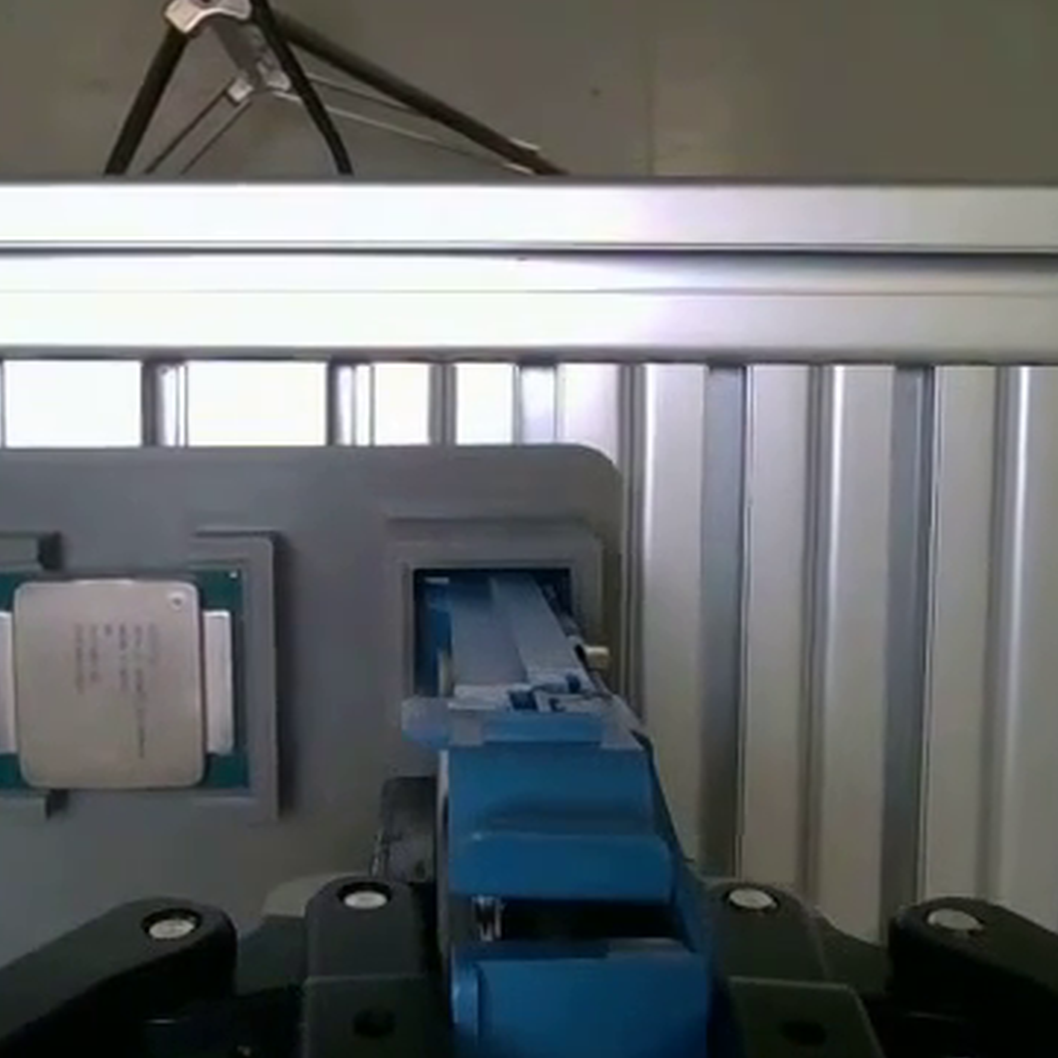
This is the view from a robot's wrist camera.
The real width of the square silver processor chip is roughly 0.037 metres.
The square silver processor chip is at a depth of 0.229 metres.
